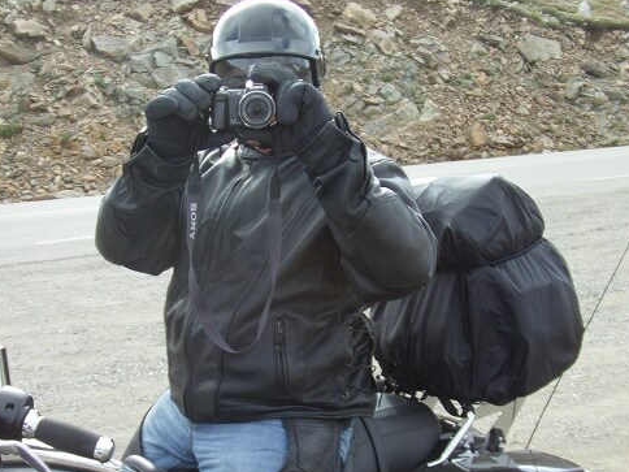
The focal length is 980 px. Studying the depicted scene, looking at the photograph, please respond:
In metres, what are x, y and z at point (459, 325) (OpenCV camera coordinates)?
(0.39, 0.24, 2.64)

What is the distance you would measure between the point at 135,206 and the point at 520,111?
20.7m

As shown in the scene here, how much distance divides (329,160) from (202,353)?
53 cm

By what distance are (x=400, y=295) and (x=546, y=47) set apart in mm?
24010

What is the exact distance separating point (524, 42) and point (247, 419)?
24.2 metres

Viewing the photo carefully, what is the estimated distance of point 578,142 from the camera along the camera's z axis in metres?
21.9

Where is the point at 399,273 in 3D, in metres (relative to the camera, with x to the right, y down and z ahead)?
(0.20, 0.09, 2.27)

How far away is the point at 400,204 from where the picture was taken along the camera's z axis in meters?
2.27

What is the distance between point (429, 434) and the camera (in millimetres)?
2587

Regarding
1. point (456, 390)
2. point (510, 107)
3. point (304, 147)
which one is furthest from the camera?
point (510, 107)

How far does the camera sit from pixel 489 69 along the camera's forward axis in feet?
77.9

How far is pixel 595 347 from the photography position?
6226 mm

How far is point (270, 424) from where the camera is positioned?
223 cm

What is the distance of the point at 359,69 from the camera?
22.0 metres

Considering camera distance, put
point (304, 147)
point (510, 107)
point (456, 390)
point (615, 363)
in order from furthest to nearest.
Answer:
1. point (510, 107)
2. point (615, 363)
3. point (456, 390)
4. point (304, 147)

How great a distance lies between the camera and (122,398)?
17.5 ft

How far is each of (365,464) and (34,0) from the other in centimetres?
2077

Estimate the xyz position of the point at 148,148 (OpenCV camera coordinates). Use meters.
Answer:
(-0.41, -0.22, 2.44)

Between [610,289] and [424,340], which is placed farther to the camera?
[610,289]

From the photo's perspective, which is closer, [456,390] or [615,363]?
[456,390]

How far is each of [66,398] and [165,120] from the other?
3364 millimetres

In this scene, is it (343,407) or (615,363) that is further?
(615,363)

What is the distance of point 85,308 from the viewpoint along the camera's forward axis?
728 cm
